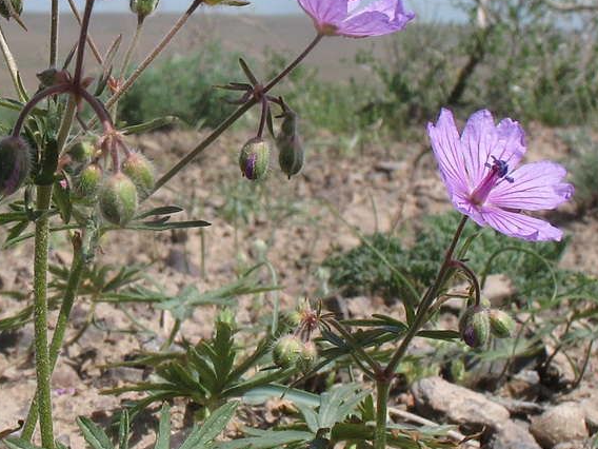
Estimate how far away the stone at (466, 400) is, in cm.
29.5
